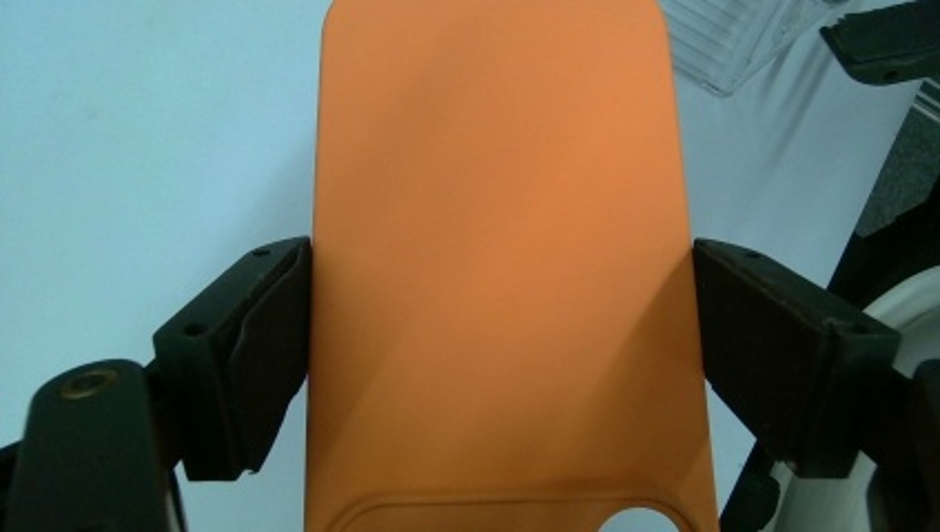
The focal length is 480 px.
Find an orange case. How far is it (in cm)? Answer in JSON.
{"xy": [506, 382], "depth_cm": 8.3}
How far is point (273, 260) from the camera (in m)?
0.08
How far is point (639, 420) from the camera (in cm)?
8.3
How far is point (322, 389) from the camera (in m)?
0.08
